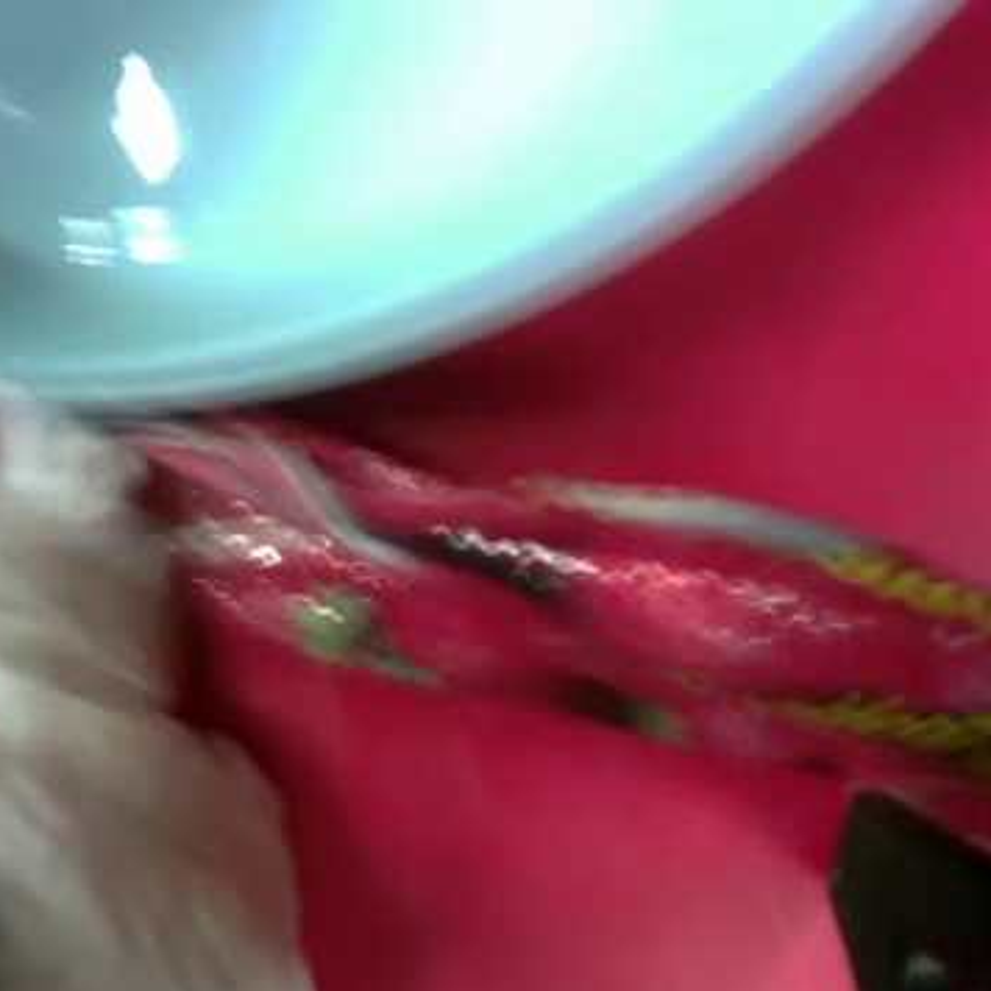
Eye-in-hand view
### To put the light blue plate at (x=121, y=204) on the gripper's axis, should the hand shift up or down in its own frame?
up

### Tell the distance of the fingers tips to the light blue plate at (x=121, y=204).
~2.9 inches

